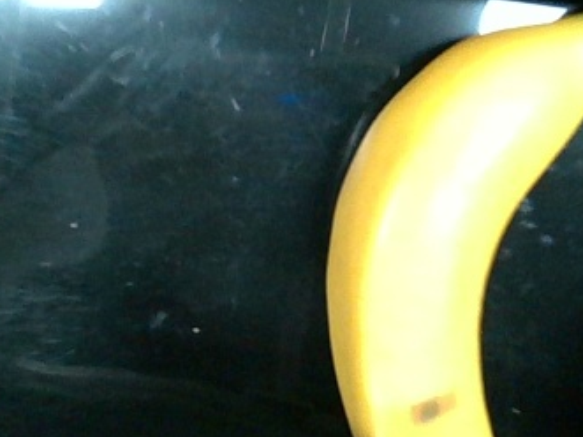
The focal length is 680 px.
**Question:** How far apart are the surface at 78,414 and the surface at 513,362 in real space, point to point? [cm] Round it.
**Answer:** 13 centimetres.

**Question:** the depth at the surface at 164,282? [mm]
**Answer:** 200 millimetres.

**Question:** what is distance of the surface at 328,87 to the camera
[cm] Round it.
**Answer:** 19 centimetres.

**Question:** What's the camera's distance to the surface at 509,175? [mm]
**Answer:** 158 millimetres.

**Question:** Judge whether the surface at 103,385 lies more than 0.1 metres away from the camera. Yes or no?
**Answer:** Yes.

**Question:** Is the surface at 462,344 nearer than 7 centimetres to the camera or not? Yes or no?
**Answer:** No.

